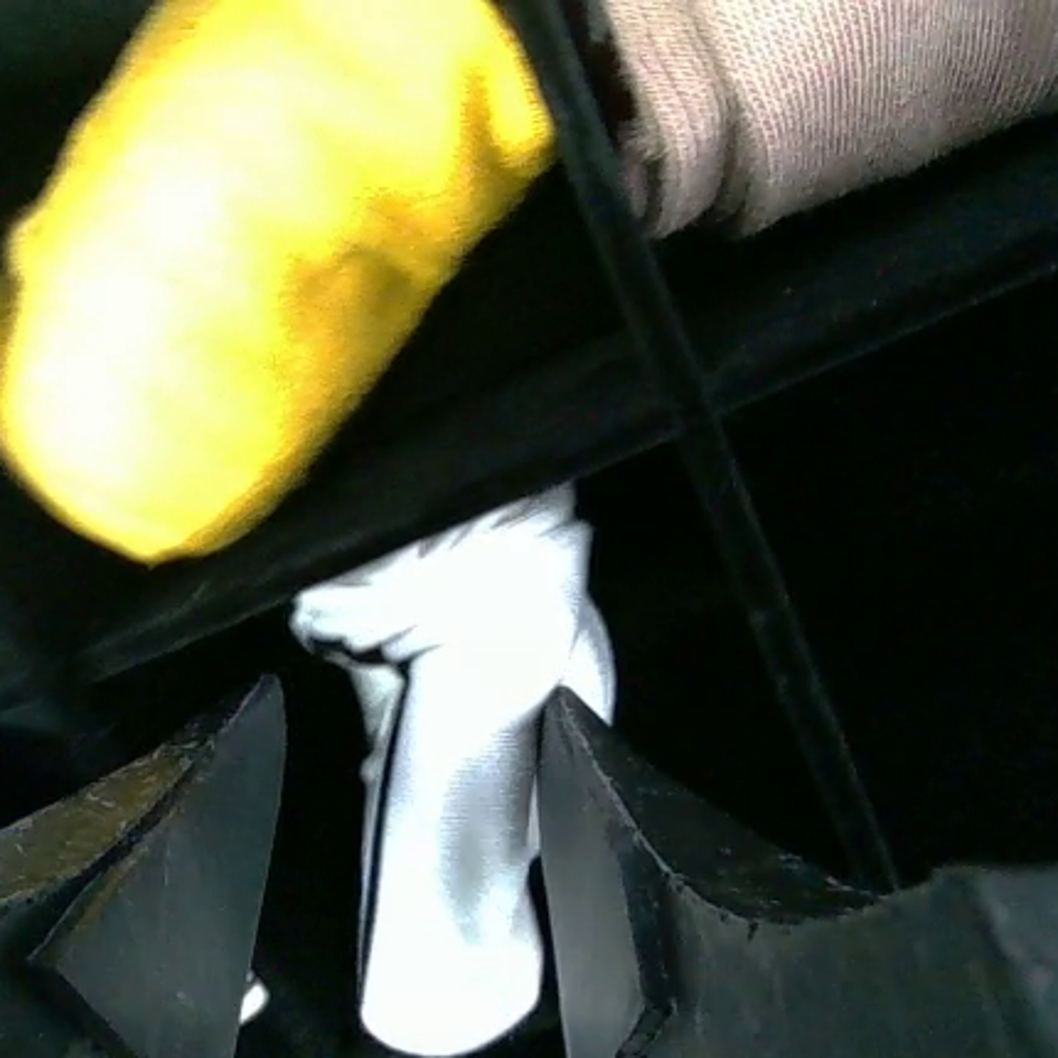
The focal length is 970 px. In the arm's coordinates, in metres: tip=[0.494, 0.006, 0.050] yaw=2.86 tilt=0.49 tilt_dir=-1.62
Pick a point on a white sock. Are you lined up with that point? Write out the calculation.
White sock: pixel (458, 840)
Going straight down, the gripper lands at: (406, 705)
Gap right in the picture ~ 0.010 m
Gap up in the picture ~ -0.013 m
Picture right, in the arm's axes = (cos(yaw), sin(yaw)) = (cos(2.86), sin(2.86)) = (-0.961, 0.278)
Picture up, in the arm's axes = (-sin(yaw), cos(yaw)) = (-0.278, -0.961)
Move = gap right * picture right + gap up * picture up = 0.010 * (-0.961, 0.278) + (-0.013) * (-0.278, -0.961) = (-0.006, 0.015) m
Target = tip + move = (0.494, 0.006) + (-0.006, 0.015) = (0.488, 0.021) m
Distance to move = sqrt((-0.006)**2 + 0.015**2) = 0.016 m
Lined up (within 0.02 m)? 0.016 < 0.02, so yes
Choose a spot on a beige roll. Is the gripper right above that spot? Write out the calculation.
Beige roll: pixel (864, 84)
Going straight down, the gripper lands at: (406, 705)
Gap right in the picture ~ 0.052 m
Gap up in the picture ~ 0.084 m
Picture right, in the arm's axes = (cos(yaw), sin(yaw)) = (cos(2.86), sin(2.86)) = (-0.961, 0.278)
Picture up, in the arm's axes = (-sin(yaw), cos(yaw)) = (-0.278, -0.961)
Move = gap right * picture right + gap up * picture up = 0.052 * (-0.961, 0.278) + 0.084 * (-0.278, -0.961) = (-0.073, -0.066) m
Target = tip + move = (0.494, 0.006) + (-0.073, -0.066) = (0.421, -0.060) m
Distance to move = sqrt((-0.073)**2 + (-0.066)**2) = 0.098 m
Lined up (within 0.02 m)? 0.098 >= 0.02, so no
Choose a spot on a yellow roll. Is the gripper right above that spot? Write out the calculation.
Yellow roll: pixel (252, 247)
Going straight down, the gripper lands at: (406, 705)
Gap right in the picture ~ -0.014 m
Gap up in the picture ~ 0.068 m
Picture right, in the arm's axes = (cos(yaw), sin(yaw)) = (cos(2.86), sin(2.86)) = (-0.961, 0.278)
Picture up, in the arm's axes = (-sin(yaw), cos(yaw)) = (-0.278, -0.961)
Move = gap right * picture right + gap up * picture up = -0.014 * (-0.961, 0.278) + 0.068 * (-0.278, -0.961) = (-0.005, -0.069) m
Target = tip + move = (0.494, 0.006) + (-0.005, -0.069) = (0.489, -0.063) m
Distance to move = sqrt((-0.005)**2 + (-0.069)**2) = 0.069 m
Lined up (within 0.02 m)? 0.069 >= 0.02, so no
